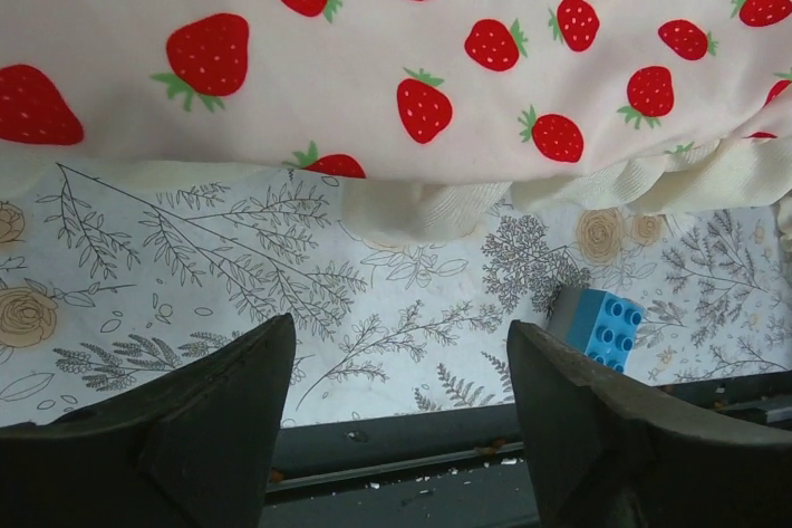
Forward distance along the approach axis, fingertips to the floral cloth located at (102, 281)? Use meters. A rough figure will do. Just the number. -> 0.05
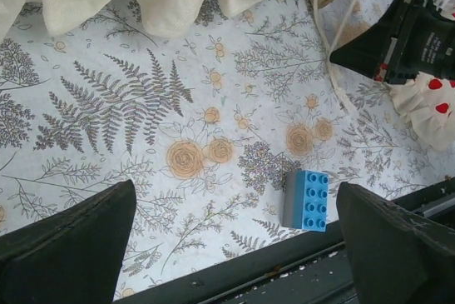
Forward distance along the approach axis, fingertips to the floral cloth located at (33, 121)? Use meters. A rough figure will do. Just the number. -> 0.14
